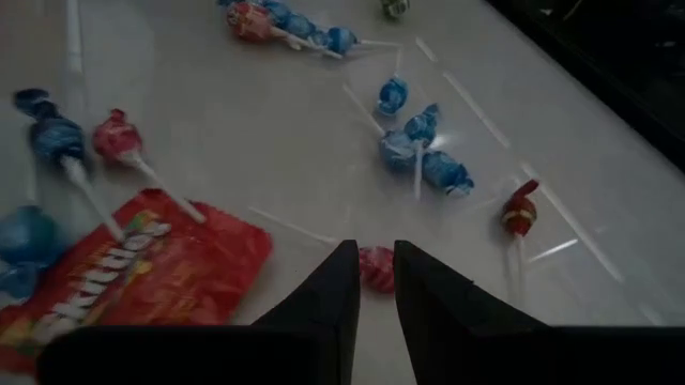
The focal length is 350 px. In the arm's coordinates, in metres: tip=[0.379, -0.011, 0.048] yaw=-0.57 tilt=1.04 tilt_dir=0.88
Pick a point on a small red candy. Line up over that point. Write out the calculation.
Small red candy: at (376, 266)
Going straight down, the gripper lands at: (343, 315)
Error right in the image: about 0.013 m
Error up in the image: about 0.019 m
Image right, in the arm's axes = (cos(yaw), sin(yaw)) = (cos(-0.57), sin(-0.57)) = (0.842, -0.540)
Image up, in the arm's axes = (-sin(yaw), cos(yaw)) = (0.540, 0.842)
Move = error right * image right + error up * image up = 0.013 * (0.842, -0.540) + 0.019 * (0.540, 0.842) = (0.021, 0.009) m
New position = tip + move = (0.379, -0.011) + (0.021, 0.009) = (0.400, -0.002) m
Length of the move = sqrt(0.021^2 + 0.009^2) = 0.023 m
Lined up already (within 0.02 m)? 0.023 >= 0.02, so no
